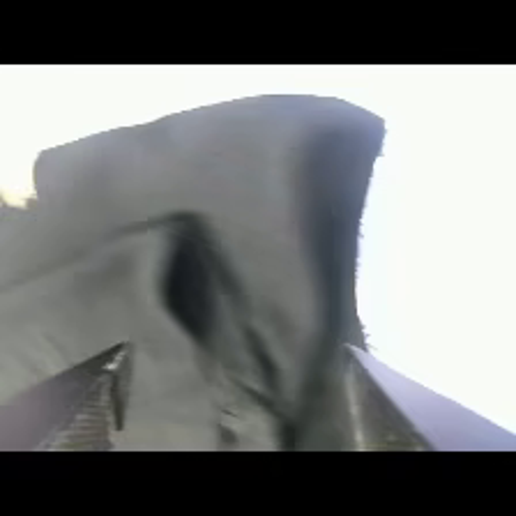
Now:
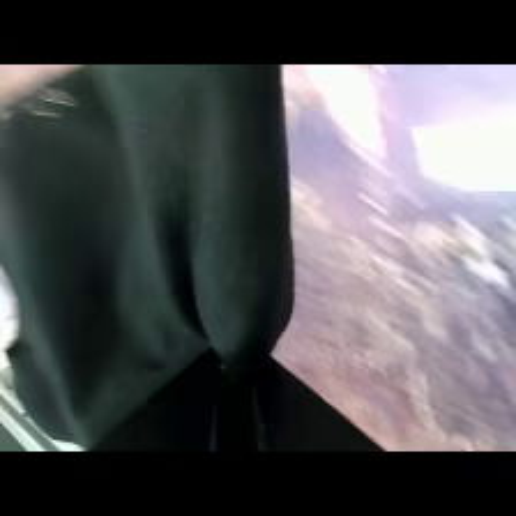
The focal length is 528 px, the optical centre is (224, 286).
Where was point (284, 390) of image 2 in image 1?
on the gripper
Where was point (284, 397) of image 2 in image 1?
on the gripper
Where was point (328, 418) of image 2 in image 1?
on the gripper
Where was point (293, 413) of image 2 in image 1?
on the gripper
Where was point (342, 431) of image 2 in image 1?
on the gripper
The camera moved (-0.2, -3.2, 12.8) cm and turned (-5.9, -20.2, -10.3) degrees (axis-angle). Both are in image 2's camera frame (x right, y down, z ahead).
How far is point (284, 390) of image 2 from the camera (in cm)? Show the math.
Match in image 1: it moves with the camera, so can't triangulate
Depth by eye ≈ 12.7 cm
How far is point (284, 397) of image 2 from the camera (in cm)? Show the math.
Match in image 1: it moves with the camera, so can't triangulate
Depth by eye ≈ 12.3 cm
